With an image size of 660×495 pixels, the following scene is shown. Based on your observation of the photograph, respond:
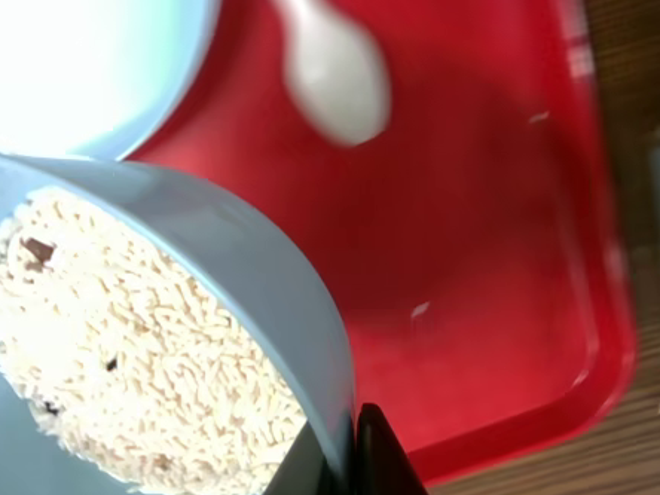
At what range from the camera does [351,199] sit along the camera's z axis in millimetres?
221

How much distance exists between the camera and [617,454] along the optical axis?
0.892ft

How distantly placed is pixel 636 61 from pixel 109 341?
226 millimetres

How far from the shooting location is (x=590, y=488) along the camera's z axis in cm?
27.8

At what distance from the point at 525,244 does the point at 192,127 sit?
0.162m

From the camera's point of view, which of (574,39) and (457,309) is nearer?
(574,39)

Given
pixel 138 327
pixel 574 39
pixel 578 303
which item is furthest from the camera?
pixel 578 303

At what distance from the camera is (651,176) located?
21.7 cm

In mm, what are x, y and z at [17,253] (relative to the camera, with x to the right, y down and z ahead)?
(-72, 1, 113)

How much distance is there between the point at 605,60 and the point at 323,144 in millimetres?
126

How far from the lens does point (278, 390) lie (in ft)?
0.363

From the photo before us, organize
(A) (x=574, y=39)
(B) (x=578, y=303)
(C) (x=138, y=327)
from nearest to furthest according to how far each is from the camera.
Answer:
(C) (x=138, y=327) → (A) (x=574, y=39) → (B) (x=578, y=303)

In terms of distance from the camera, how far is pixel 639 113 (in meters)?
0.207

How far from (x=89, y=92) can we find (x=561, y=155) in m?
0.205

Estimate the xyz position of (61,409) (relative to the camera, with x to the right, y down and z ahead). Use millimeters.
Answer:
(-67, 41, 123)

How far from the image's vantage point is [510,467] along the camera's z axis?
0.272m

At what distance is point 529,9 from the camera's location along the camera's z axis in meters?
0.195

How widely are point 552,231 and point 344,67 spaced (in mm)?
123

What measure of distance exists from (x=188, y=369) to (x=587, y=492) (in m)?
0.279

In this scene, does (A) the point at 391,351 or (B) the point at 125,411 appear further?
(A) the point at 391,351

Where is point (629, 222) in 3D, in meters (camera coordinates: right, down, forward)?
(0.144, -0.012, 0.225)

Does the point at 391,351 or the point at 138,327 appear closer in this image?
the point at 138,327

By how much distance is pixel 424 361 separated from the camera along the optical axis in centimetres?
24.8
